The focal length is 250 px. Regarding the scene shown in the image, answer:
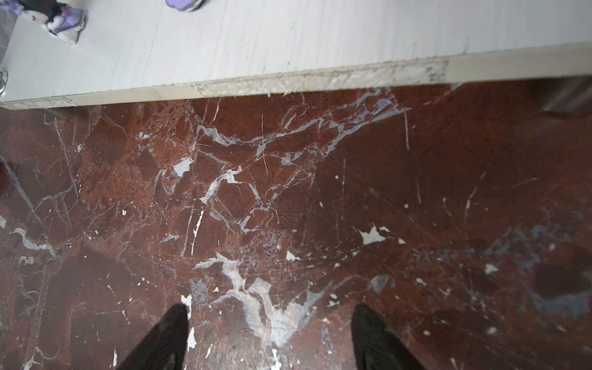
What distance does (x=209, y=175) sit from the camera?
0.195 meters

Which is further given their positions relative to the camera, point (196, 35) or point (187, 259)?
point (187, 259)

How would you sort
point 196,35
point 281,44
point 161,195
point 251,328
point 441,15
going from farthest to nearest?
point 161,195 → point 251,328 → point 196,35 → point 281,44 → point 441,15

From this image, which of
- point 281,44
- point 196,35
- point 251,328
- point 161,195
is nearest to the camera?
point 281,44

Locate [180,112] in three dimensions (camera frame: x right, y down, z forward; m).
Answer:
(-0.108, -0.064, 0.220)

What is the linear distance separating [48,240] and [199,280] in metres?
0.226

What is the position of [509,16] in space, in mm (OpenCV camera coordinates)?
(65, -49, 85)

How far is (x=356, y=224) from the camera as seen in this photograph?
0.501ft

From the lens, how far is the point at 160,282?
7.65 inches

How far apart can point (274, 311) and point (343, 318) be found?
0.042 m

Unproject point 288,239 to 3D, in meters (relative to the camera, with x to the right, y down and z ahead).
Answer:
(-0.006, 0.033, 0.165)

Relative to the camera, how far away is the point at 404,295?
0.458ft

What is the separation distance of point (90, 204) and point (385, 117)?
0.291m

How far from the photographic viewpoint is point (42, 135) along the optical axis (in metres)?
0.308

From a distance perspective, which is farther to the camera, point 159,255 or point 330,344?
point 159,255

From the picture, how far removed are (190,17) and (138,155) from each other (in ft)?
0.480

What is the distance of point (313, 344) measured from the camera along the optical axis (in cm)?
15.0

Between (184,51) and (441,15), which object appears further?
(184,51)

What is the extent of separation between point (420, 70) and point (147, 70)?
149 millimetres

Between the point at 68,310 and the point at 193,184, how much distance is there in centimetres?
18.3

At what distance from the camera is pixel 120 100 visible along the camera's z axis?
0.169 m

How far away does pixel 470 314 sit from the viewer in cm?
13.0

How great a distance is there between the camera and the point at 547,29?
81mm
